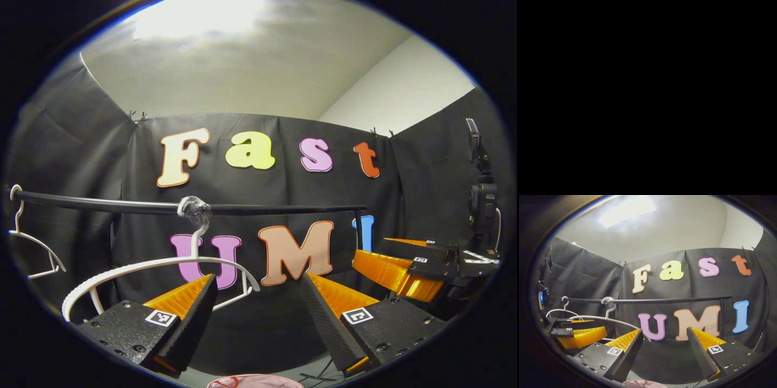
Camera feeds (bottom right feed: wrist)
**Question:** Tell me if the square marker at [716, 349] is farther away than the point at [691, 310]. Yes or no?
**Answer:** No

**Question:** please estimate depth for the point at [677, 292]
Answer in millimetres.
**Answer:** 673

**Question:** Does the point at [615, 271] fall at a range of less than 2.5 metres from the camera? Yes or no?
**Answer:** Yes

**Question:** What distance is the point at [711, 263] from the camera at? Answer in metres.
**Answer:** 0.614

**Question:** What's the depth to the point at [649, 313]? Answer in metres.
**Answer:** 0.763

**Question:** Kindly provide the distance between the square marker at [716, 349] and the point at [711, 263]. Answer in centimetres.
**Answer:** 86.4

